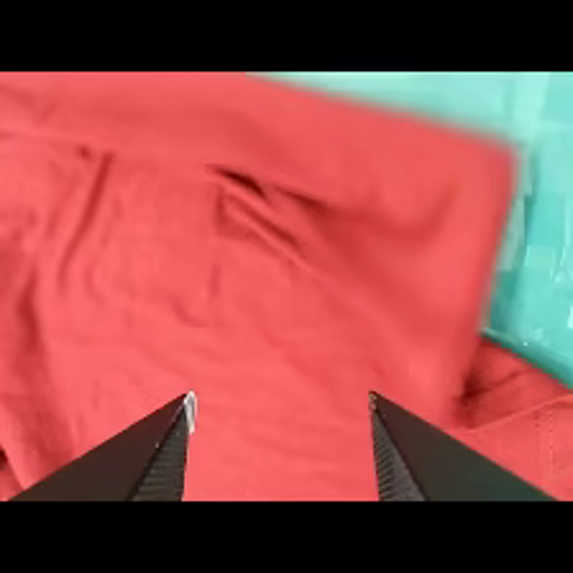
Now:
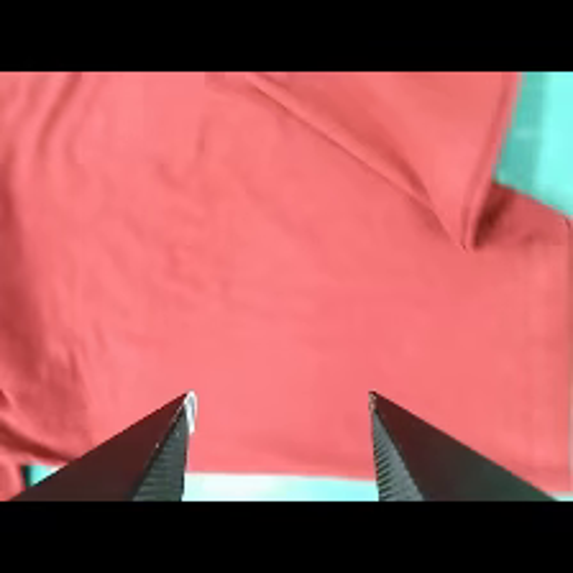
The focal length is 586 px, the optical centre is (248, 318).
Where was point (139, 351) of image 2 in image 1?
hidden
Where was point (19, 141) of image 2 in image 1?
[41, 268]
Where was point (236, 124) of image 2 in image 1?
[247, 270]
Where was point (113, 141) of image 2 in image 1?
[130, 275]
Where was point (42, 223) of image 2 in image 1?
[63, 345]
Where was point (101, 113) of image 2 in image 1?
[118, 248]
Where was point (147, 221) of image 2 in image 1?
[162, 352]
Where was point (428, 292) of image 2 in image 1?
hidden
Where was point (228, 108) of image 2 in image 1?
[239, 255]
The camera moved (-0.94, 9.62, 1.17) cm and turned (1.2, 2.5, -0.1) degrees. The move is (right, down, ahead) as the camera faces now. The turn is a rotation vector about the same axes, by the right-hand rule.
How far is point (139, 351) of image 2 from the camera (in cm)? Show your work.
Same point in image 1: hidden, so can't triangulate
Estimated depth ≈ 40.1 cm
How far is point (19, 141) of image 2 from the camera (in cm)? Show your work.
Same point in image 1: (41, 268)
Lens distortion: small
With the camera's turn undone = (41, 268) rotated by (-1.2, -2.5, 0.1) degrees = (12, 279)
Shift in y = 279 − 141 = 138 px
Pixels from centre = 279 − 318 = -39 px
Depth = (focal length × move down − pixels from centre × move ahead) ÷ shift = (586 × 9.62 − (-39) × 1.17) ÷ 138 = (5637.32 − (-45.63)) ÷ 138 = 5682.95 ÷ 138 = 41.2 cm
